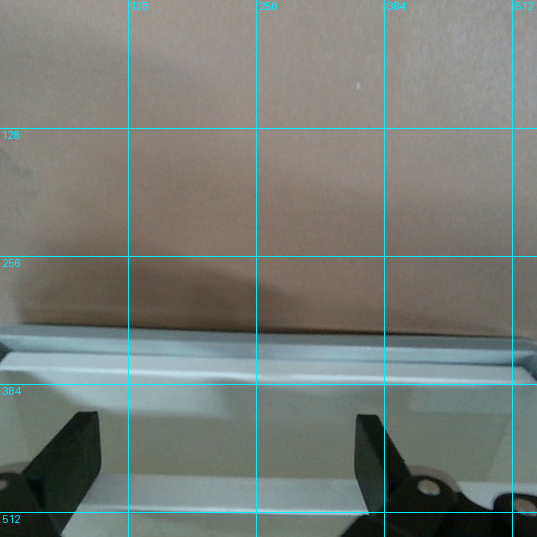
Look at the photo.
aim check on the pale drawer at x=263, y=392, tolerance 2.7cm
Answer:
Yes
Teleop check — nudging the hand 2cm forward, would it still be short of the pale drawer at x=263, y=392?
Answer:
Yes
